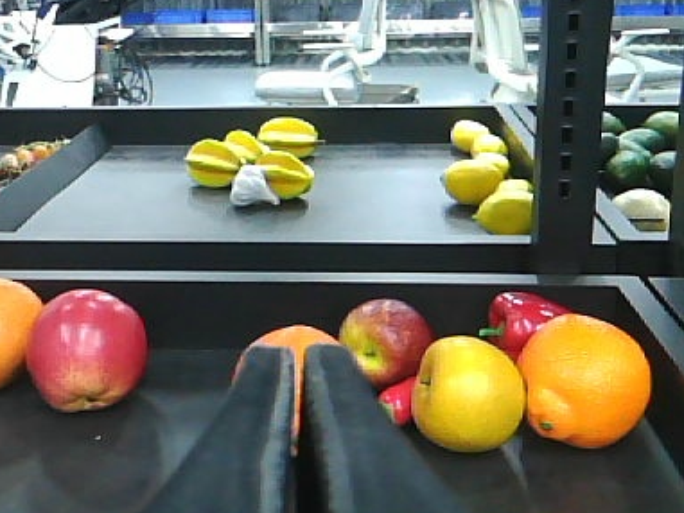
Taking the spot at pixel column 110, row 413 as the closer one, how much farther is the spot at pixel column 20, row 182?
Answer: 0.50 meters
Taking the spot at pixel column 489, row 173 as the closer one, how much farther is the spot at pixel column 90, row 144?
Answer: 0.29 meters
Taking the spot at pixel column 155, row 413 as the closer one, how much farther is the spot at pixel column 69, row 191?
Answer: 0.61 meters
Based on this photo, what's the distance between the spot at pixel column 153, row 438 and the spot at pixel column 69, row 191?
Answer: 0.74 meters
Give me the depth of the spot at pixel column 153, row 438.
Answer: 0.70 meters
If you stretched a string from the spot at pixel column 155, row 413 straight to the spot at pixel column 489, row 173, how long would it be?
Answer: 0.66 meters
